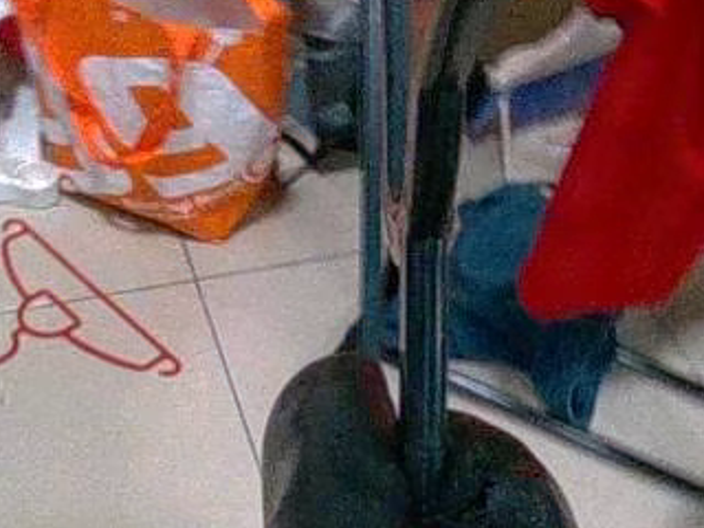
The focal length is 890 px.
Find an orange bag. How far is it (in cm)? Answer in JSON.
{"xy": [155, 58], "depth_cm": 91.6}
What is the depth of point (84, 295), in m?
1.054
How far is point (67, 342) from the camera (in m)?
1.010
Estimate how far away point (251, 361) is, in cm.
101.0
